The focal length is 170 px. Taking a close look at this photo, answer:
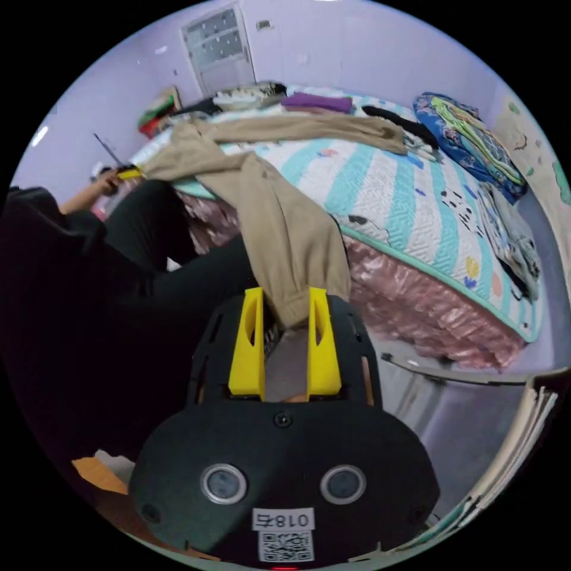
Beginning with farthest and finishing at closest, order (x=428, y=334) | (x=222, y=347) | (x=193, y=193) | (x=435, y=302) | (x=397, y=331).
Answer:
(x=397, y=331) > (x=428, y=334) > (x=193, y=193) > (x=435, y=302) > (x=222, y=347)

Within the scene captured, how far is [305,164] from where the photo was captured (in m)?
0.35

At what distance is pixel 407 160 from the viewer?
0.37 metres

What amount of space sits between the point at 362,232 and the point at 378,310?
35.2 cm

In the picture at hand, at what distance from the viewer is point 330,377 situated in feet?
0.21

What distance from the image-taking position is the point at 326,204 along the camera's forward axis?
12.81 inches

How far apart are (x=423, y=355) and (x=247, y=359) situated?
1.02m

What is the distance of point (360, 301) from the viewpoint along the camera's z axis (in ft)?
1.83

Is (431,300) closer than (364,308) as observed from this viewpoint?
Yes

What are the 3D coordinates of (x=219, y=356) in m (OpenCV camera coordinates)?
(-0.032, 0.030, 0.071)

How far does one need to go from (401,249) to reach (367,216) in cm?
10.1

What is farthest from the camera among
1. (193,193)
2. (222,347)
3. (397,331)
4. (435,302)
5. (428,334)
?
(397,331)

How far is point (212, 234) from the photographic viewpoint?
628mm

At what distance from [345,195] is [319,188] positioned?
6.1 centimetres

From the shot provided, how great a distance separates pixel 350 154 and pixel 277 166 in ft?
0.70

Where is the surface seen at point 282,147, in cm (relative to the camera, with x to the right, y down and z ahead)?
(-1.6, -42.3, 38.9)

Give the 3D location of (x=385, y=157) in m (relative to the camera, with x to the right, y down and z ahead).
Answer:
(0.301, -0.408, 0.363)

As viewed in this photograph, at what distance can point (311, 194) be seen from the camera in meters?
0.33

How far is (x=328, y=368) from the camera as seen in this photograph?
0.219 feet

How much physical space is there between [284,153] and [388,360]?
0.95m

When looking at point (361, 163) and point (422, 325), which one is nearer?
point (361, 163)

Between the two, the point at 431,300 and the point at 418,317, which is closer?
the point at 431,300

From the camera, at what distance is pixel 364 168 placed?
33.7 centimetres
